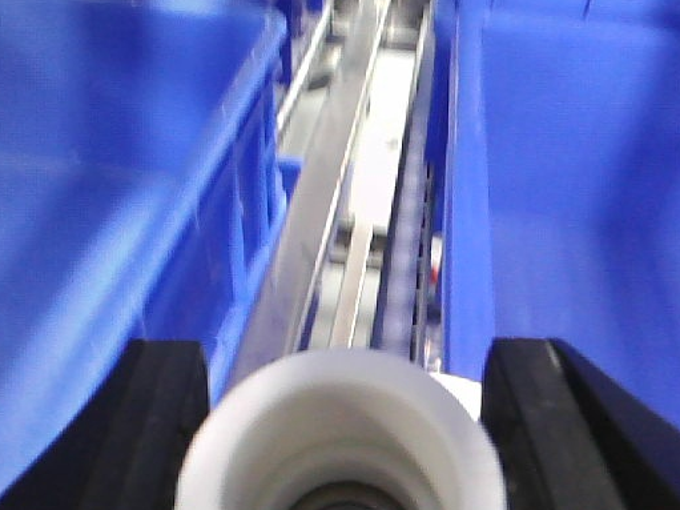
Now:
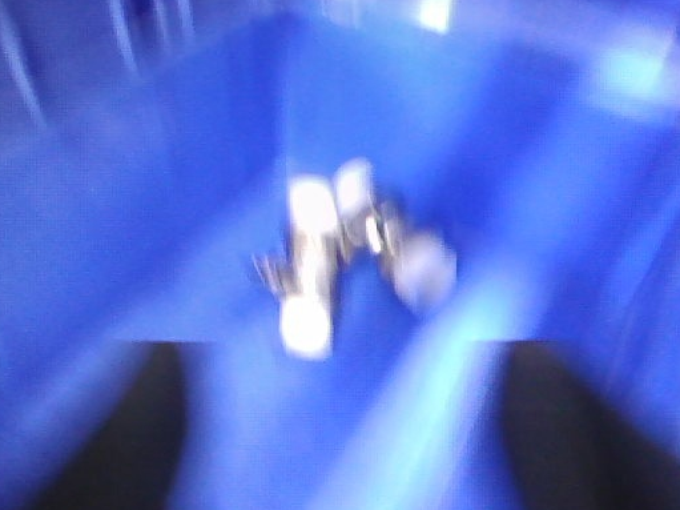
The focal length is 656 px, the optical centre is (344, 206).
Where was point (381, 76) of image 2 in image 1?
[9, 53]
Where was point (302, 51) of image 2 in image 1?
out of view
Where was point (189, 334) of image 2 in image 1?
out of view
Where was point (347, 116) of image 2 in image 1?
out of view
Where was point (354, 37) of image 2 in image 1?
out of view
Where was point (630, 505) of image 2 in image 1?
on the gripper
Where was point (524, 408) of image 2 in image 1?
on the gripper
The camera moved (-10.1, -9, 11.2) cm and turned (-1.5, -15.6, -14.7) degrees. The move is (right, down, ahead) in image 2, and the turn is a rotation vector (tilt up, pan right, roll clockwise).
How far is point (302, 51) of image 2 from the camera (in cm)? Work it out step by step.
In image 1: out of view, so can't triangulate
Depth by eye ~ 46.8 cm
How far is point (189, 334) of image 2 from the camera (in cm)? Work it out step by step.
In image 1: out of view, so can't triangulate
Depth by eye ~ 41.2 cm
